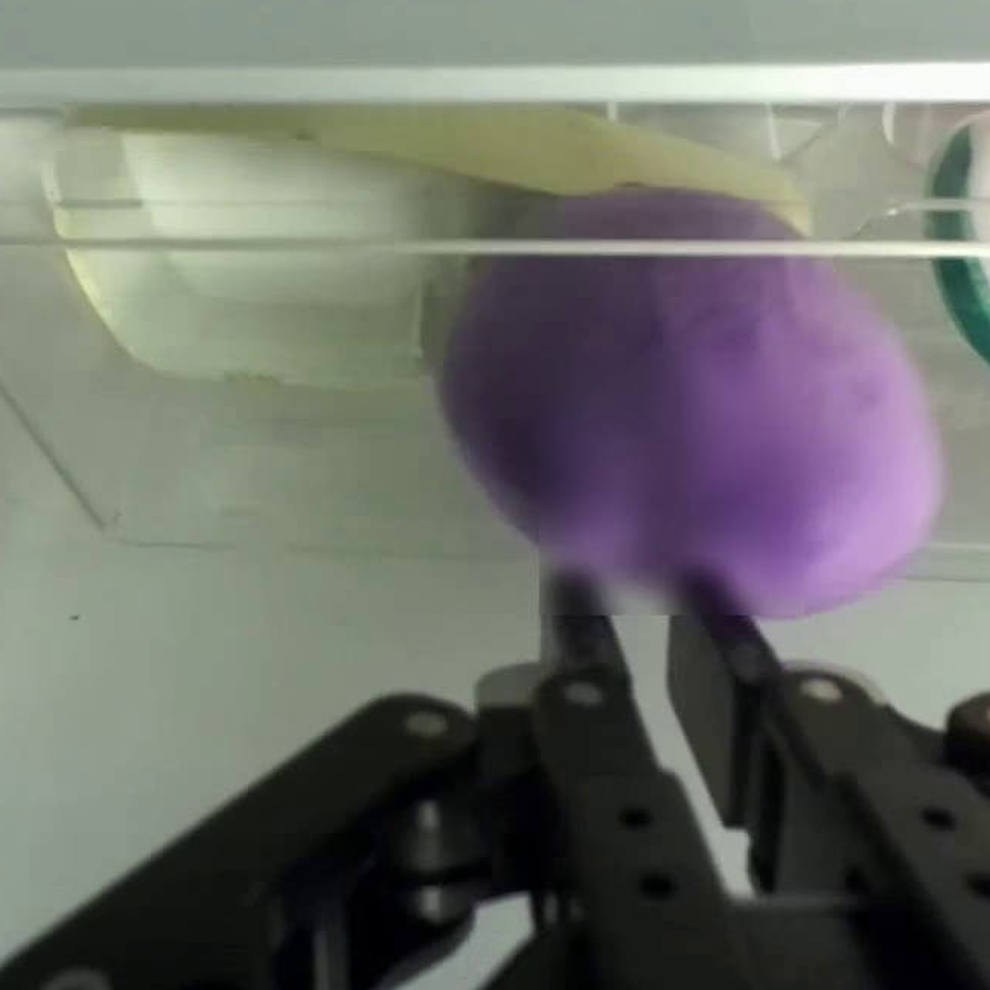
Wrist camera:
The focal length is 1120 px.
Q: What's the end-to-end length of the purple ball, in centimeters? Leave out the unit.
A: 7.5
Q: In this image, is the purple ball narrower than 9.2 centimeters? Return a boolean.
A: true
